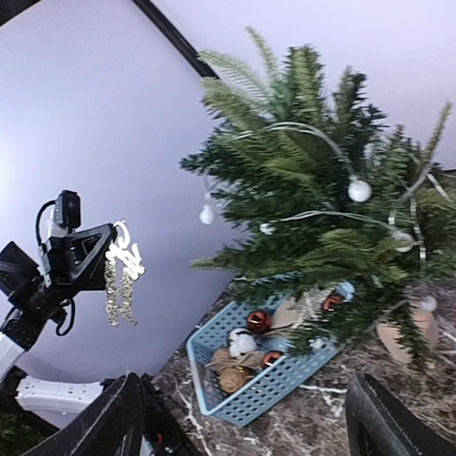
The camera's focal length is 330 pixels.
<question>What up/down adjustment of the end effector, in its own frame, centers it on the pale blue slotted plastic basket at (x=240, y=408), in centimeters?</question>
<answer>Shift 35.0 cm down.</answer>
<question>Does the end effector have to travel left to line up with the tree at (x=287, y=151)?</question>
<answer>No</answer>
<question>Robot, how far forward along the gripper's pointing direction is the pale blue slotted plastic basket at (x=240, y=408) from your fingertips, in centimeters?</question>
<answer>22.1 cm ahead.</answer>
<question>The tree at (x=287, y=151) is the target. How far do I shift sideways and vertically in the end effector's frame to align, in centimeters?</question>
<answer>Move 2.9 cm right and 4.1 cm up.</answer>
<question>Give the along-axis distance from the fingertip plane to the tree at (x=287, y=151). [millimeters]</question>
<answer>About 156 mm along the axis.</answer>
